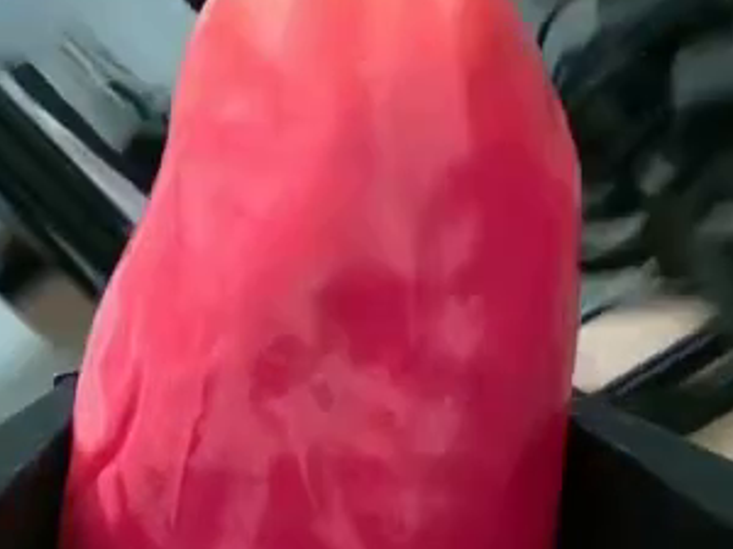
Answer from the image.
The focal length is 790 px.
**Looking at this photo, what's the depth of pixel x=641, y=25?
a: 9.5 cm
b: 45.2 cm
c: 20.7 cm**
b

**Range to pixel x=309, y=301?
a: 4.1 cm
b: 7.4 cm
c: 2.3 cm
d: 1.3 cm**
b

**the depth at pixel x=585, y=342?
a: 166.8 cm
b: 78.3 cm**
b

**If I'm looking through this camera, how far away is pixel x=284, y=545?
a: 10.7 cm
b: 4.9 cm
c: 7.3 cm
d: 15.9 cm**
c

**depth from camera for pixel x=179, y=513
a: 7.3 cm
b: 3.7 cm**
a

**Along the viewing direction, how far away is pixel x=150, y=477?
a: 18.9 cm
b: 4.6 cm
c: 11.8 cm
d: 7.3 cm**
d

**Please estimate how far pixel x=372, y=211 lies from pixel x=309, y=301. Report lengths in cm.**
1.0 cm

